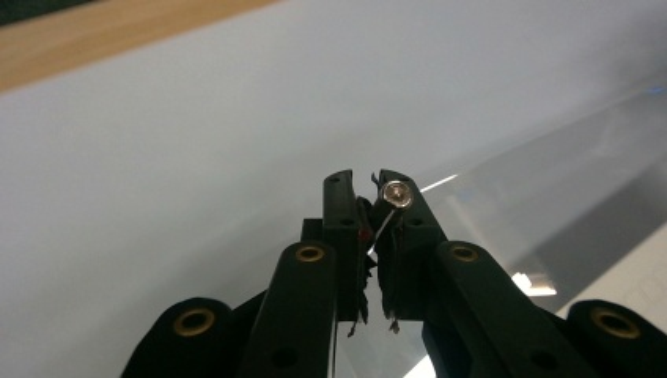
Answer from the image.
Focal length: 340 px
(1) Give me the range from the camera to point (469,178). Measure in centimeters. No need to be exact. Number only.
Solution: 20
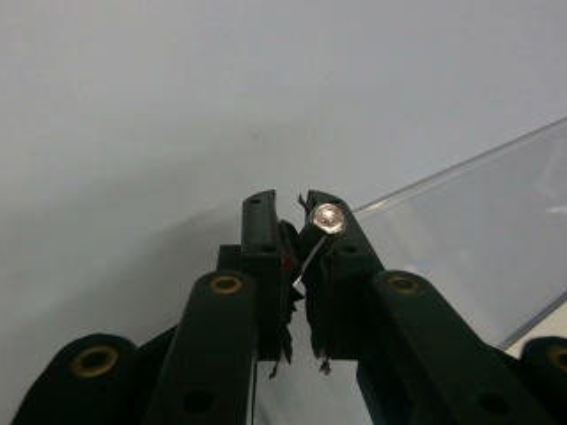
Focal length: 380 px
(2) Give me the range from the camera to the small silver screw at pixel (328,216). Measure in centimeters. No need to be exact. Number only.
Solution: 9
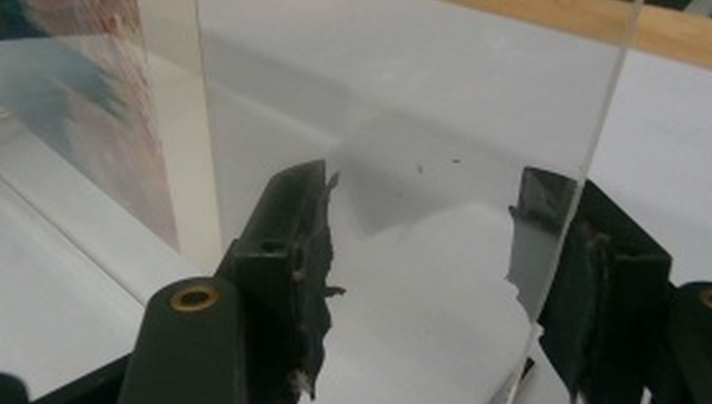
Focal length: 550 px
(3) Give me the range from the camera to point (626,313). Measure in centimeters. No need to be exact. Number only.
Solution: 8
